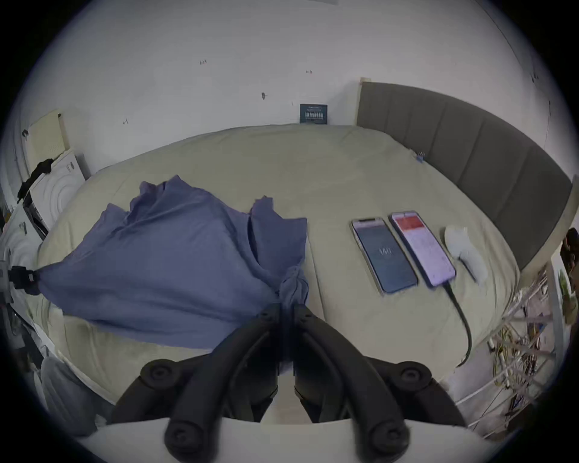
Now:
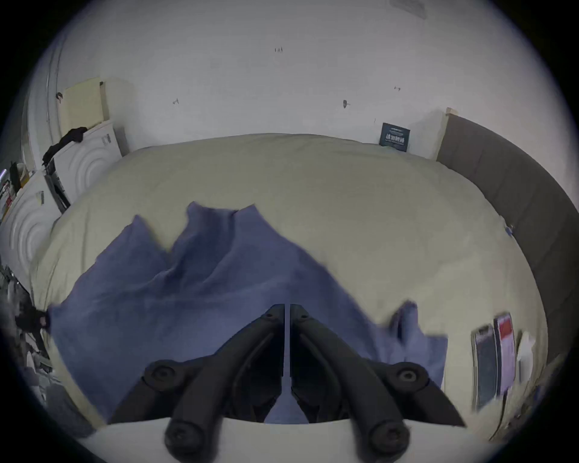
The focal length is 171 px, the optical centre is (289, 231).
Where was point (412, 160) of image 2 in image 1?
[326, 128]
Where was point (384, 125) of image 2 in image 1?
[302, 105]
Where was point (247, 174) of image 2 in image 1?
[181, 162]
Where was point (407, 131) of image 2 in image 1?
[325, 106]
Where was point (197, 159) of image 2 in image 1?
[148, 163]
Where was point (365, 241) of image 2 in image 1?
[245, 177]
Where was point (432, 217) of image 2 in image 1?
[313, 156]
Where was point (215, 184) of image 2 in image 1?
[160, 173]
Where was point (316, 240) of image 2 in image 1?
[213, 182]
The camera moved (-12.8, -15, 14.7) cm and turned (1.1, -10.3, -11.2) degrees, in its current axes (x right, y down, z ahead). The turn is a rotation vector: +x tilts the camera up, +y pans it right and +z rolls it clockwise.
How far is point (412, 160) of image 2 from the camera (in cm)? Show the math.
In image 1: (326, 128)
Lens distortion: too large to triangulate
Depth by eye: about 57.5 cm
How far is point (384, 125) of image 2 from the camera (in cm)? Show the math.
In image 1: (302, 105)
Lens distortion: too large to triangulate
Depth by eye: about 69.6 cm
